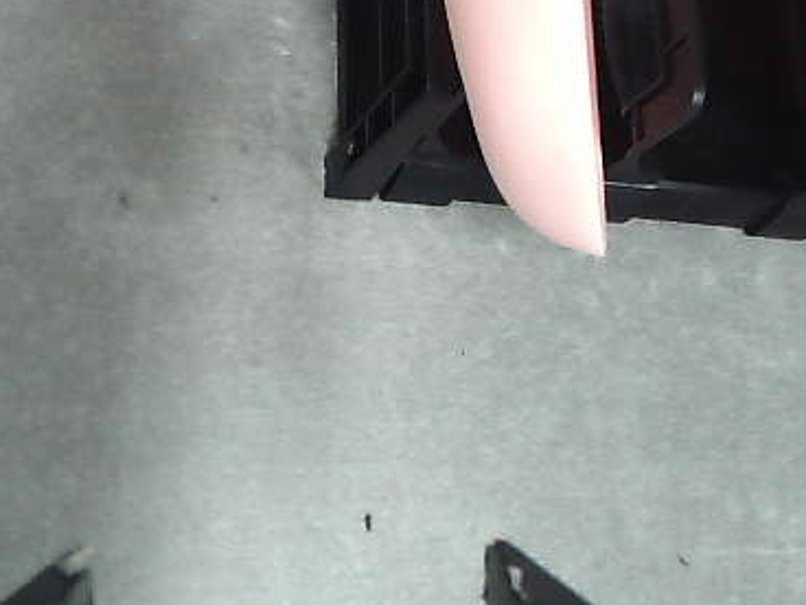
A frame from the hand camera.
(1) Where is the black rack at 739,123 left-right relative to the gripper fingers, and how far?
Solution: The side-to-side move that centers the gripper on the black rack at 739,123 is 156 millimetres right.
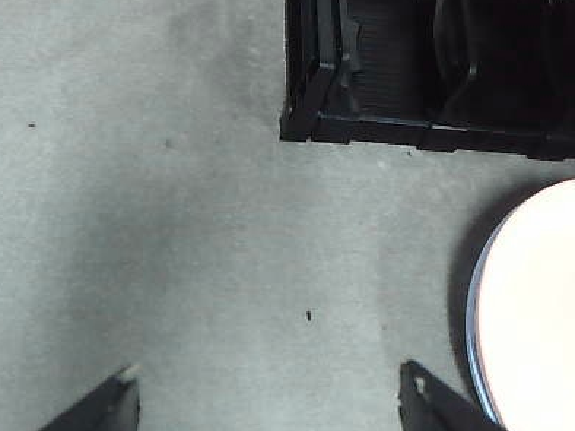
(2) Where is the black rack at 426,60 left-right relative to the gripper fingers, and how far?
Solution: The side-to-side move that centers the gripper on the black rack at 426,60 is 96 millimetres right.
